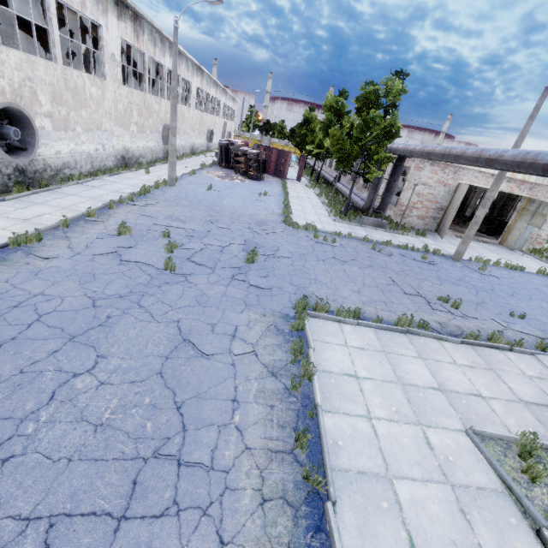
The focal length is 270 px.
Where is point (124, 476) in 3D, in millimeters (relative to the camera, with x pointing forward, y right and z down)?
(3645, -1987, 2694)

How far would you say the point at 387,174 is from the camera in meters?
24.7

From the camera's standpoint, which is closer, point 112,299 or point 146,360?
point 146,360

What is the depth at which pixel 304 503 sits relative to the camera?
377cm

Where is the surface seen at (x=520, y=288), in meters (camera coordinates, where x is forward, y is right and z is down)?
(13.66, 12.27, 0.75)

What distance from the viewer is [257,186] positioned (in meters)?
25.3

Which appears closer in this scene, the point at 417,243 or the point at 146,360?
the point at 146,360

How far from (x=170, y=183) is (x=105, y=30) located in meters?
8.98

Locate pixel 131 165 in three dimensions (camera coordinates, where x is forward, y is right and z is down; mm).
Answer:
(21656, -11268, -8561)

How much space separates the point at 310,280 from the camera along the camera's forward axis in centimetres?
995

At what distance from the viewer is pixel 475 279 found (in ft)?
44.7

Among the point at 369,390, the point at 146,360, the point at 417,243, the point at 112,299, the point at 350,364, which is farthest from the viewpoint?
the point at 417,243

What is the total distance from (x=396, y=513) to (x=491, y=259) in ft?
63.5

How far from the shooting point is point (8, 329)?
542cm

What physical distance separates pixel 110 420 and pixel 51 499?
1.05m

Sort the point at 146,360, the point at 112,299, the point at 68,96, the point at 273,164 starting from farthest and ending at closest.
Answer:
the point at 273,164 > the point at 68,96 > the point at 112,299 > the point at 146,360

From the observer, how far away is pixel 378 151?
19.0 metres

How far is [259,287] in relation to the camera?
8.66m

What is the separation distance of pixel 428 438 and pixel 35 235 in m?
11.7

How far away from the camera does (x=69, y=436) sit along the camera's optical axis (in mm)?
3943

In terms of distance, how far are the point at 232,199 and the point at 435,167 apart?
48.7 feet

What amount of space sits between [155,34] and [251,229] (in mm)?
20319

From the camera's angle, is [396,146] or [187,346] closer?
[187,346]
